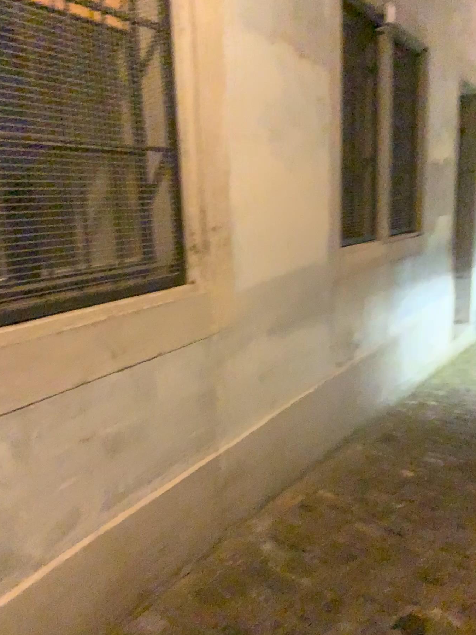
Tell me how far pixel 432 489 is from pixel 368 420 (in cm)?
97

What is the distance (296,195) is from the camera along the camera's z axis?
2.57 m

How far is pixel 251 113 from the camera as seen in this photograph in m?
2.17

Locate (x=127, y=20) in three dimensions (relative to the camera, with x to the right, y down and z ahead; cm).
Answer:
(-34, -91, 173)

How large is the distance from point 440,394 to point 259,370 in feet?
7.82

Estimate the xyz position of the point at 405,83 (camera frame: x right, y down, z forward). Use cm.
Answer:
(121, -169, 409)

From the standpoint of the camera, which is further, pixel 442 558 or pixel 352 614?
pixel 442 558

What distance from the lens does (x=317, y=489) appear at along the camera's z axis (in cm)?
261

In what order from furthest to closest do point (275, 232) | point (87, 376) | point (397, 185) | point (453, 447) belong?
point (397, 185) > point (453, 447) > point (275, 232) > point (87, 376)

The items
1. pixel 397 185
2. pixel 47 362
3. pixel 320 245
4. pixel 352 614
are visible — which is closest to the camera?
pixel 47 362

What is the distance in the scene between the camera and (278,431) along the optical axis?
2.56 meters

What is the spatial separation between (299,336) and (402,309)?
1.81 metres

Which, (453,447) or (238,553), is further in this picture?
(453,447)

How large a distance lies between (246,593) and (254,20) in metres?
2.04

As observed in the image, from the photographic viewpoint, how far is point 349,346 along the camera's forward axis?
3300 millimetres

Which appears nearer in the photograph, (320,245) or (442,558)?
(442,558)

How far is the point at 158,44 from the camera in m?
1.81

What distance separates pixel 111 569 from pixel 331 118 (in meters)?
2.27

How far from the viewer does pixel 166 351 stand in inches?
71.5

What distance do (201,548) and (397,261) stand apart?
2.71m

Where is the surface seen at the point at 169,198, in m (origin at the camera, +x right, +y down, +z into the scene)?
(-0.23, -0.40, 1.90)

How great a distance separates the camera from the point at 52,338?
1412 millimetres

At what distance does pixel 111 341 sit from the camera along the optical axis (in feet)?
5.23
